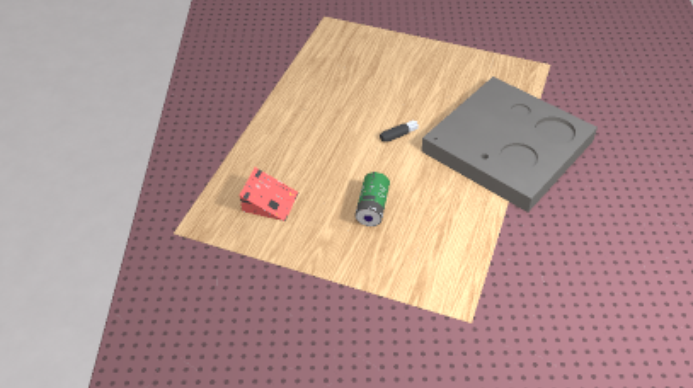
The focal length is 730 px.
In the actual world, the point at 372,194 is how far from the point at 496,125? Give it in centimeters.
21 centimeters

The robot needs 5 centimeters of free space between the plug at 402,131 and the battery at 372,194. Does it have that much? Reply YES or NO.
YES

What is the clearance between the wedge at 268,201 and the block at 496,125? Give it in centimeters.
17 centimeters

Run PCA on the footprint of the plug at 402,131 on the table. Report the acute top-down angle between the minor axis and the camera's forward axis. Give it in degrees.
29 degrees

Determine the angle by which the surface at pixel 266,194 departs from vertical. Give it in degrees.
62 degrees

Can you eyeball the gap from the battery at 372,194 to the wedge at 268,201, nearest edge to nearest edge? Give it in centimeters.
8 centimeters

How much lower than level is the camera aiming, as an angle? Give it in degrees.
48 degrees

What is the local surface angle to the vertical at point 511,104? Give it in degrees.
84 degrees

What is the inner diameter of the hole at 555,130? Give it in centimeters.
5 centimeters

